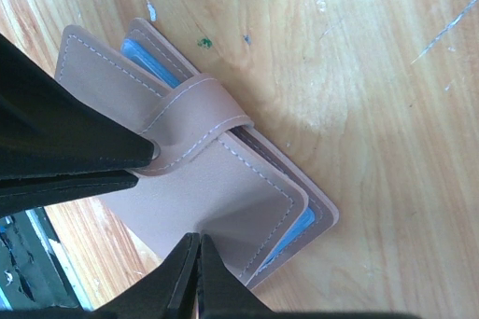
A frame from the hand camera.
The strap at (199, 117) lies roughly 5cm from the fingertips.
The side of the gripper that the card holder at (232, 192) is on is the right.
